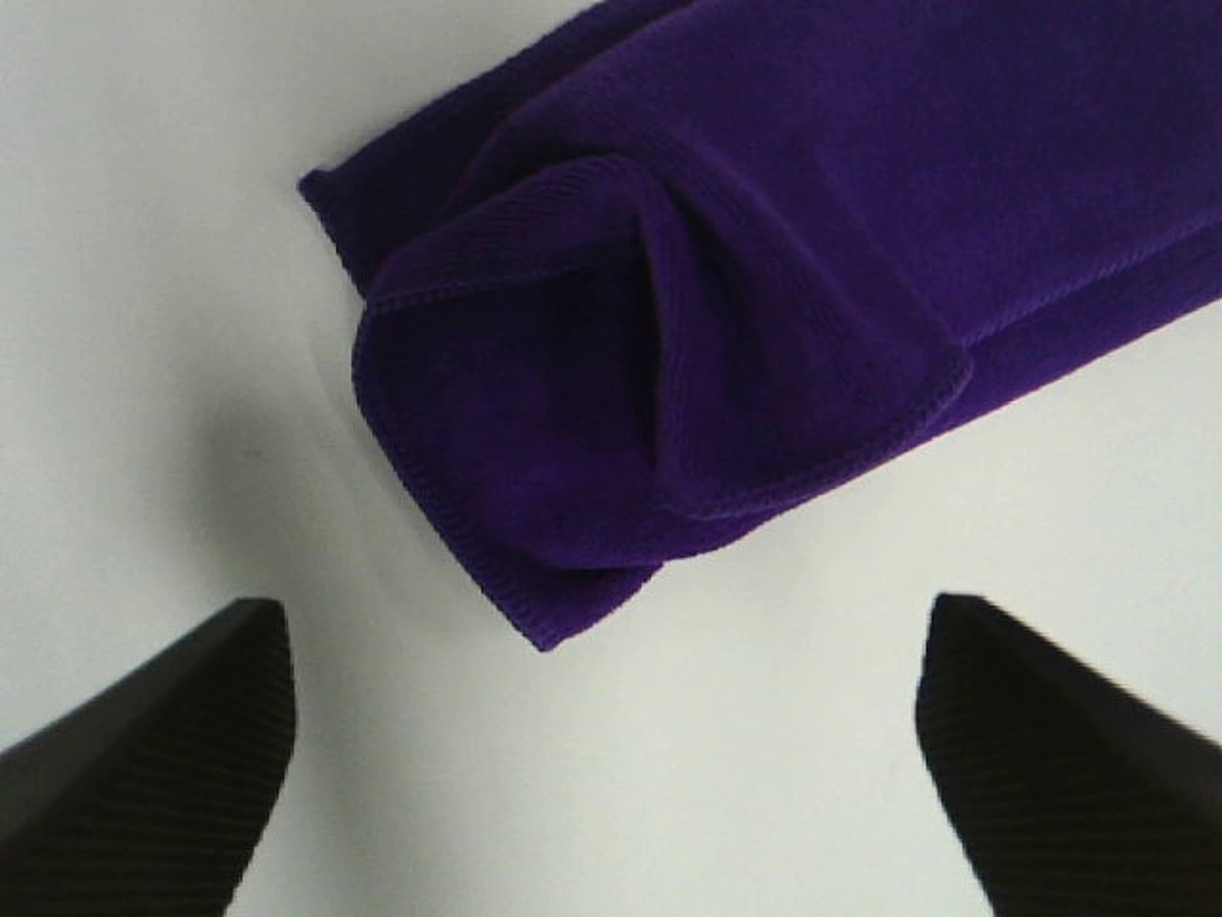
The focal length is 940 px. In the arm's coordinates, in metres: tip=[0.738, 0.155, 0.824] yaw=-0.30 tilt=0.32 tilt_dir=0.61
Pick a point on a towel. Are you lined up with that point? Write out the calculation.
Towel: at (715, 253)
Going straight down, the gripper lands at: (520, 519)
Gap right in the image ≈ 0.036 m
Gap up in the image ≈ 0.056 m
Image right, in the arm's axes = (cos(yaw), sin(yaw)) = (cos(-0.30), sin(-0.30)) = (0.955, -0.296)
Image up, in the arm's axes = (-sin(yaw), cos(yaw)) = (0.296, 0.955)
Move = gap right × image right + gap up × image up = 0.036 × (0.955, -0.296) + 0.056 × (0.296, 0.955) = (0.051, 0.043) m
New position = tip + move = (0.738, 0.155) + (0.051, 0.043) = (0.789, 0.198) m
Length of the move = √(0.051² + 0.043²) = 0.067 m
Lined up (within 0.02 m)? 0.067 ≥ 0.02, so no
